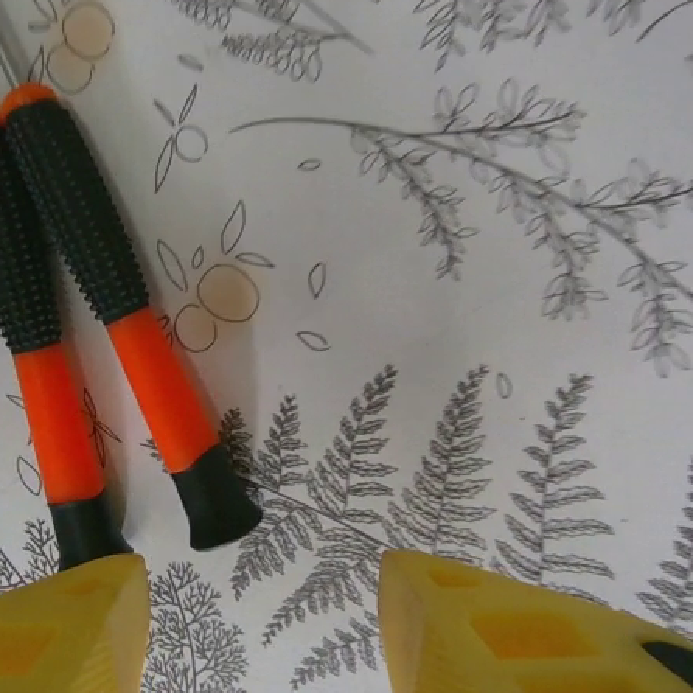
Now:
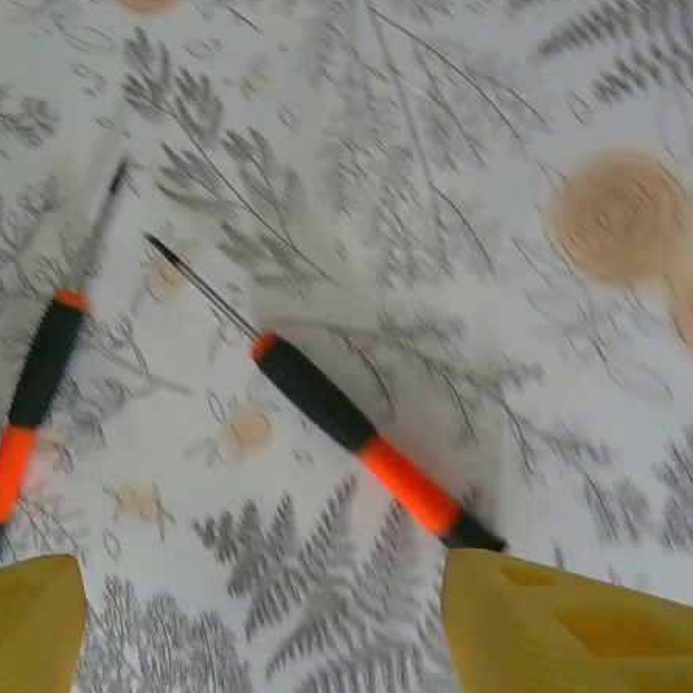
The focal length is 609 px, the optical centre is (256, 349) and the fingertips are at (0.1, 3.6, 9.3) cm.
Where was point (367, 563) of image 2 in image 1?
[409, 488]
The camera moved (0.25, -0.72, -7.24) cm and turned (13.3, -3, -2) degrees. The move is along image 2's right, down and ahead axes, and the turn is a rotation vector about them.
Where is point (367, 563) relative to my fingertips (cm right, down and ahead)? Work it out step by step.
Match in image 1: (409, 488)
Lens distortion: small
With the camera's turn undone = (409, 488) rotated by (-13.3, 3, 2) degrees = (451, 658)
Shift in y = 658 - 563 = 95 px
Pixels from centre = 658 - 349 = 309 px
Depth = (focal length × move down - pixels from centre × move ahead) / shift = (609 × (-0.72) - 309 × (-7.24)) / 95 = (-438.48 - (-2237.16)) / 95 = 1798.68 / 95 = 18.9 cm
Right of the camera = (x - centre x) × depth / focal length = (367 - 256) × 18.9 / 609 = 3.4 cm
Down from the camera = (y - centre y) × depth / focal length = (563 - 349) × 18.9 / 609 = 6.6 cm
From the fingertips = (right, down, depth) - fingertips = (3.4, 6.6, 18.9) - (0.1, 3.6, 9.3) = (3.3, 3.0, 9.6) cm
Between the fingers? no
